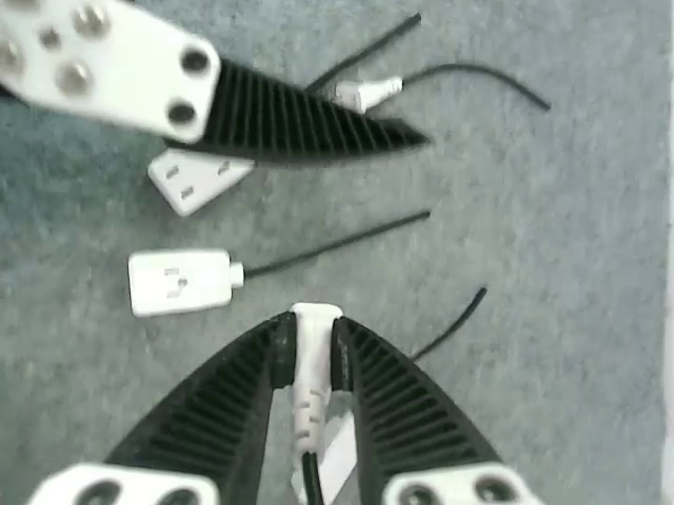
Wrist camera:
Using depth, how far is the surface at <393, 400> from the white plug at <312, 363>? 34 millimetres
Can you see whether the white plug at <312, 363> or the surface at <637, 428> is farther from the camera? the surface at <637, 428>
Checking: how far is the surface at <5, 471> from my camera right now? 239 millimetres
